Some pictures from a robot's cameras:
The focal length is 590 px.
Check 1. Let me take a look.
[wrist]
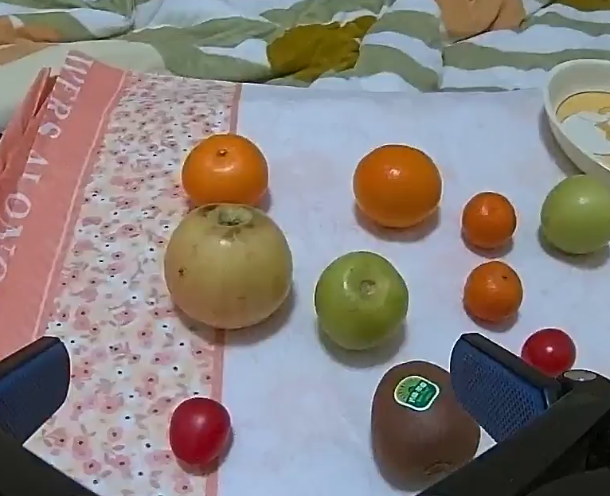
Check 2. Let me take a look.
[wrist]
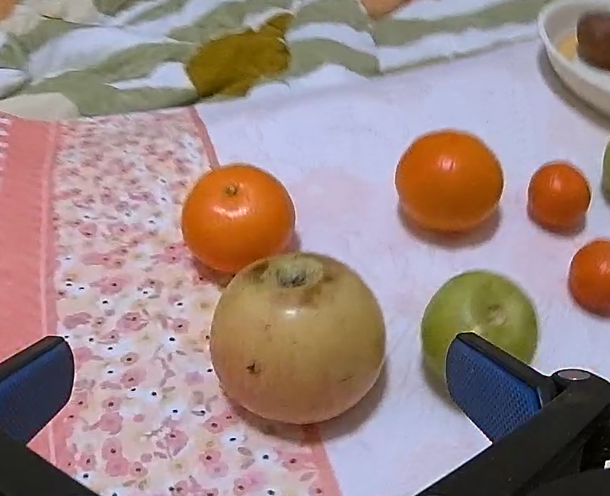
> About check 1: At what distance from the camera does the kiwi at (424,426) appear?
around 26.4 centimeters
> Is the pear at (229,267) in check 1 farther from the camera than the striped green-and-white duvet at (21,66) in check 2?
no
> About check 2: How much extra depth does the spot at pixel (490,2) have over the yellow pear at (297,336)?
around 71.1 centimeters
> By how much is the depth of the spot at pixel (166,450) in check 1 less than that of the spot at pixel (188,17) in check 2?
62.7 centimeters
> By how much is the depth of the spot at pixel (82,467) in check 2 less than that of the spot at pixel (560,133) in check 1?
19.8 centimeters
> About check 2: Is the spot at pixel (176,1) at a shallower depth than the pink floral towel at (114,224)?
no
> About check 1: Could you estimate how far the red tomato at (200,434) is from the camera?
around 27.7 centimeters
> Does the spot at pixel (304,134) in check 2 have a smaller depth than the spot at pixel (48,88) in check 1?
yes
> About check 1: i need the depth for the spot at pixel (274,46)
around 88.9 centimeters
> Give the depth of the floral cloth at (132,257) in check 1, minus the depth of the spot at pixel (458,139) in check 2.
7.1 centimeters
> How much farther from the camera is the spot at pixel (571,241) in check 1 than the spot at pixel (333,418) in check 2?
11.9 centimeters
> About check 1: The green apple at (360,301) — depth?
around 30.8 centimeters
